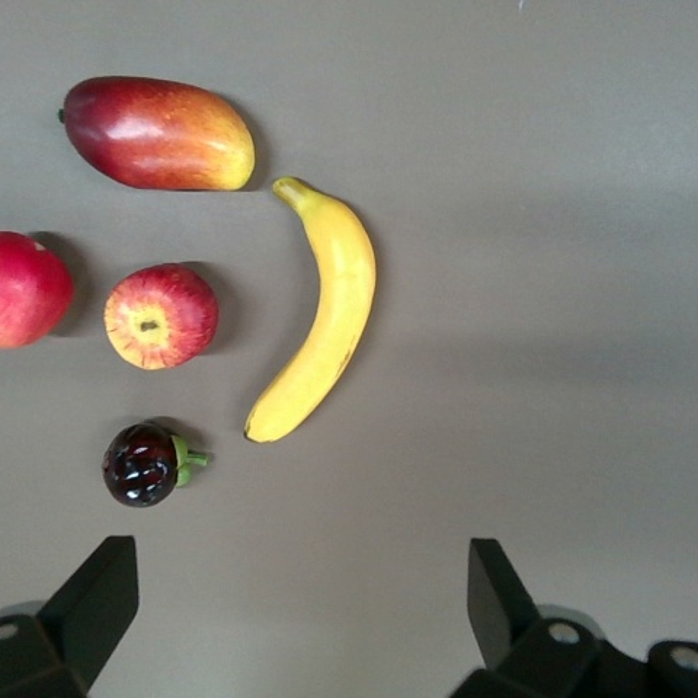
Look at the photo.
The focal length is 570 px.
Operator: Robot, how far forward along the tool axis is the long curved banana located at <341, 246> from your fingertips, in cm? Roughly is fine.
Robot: 21 centimeters.
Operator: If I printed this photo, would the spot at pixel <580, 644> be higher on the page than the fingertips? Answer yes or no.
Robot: No.
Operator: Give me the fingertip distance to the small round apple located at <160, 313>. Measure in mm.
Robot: 239 millimeters.
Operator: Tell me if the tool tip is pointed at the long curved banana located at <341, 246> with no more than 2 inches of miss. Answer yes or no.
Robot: No.
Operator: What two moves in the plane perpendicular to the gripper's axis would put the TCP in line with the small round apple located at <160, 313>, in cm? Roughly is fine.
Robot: Left: 10 centimeters / up: 7 centimeters.
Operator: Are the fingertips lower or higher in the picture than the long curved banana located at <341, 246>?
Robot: Lower.
